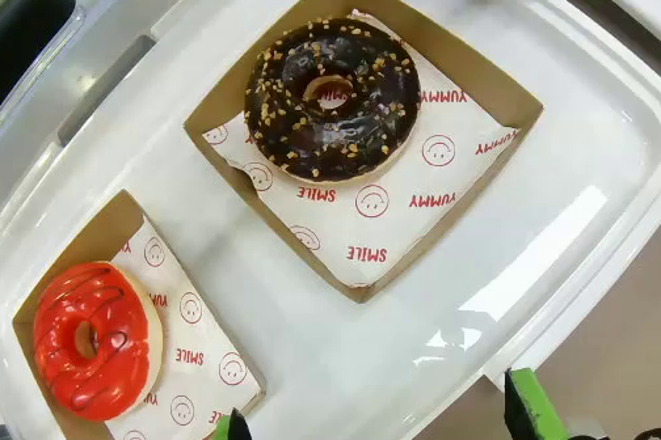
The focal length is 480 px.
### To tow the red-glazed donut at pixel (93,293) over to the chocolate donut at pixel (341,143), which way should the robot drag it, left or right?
right

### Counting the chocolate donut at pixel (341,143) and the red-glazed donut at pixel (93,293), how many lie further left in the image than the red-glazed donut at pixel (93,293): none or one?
none

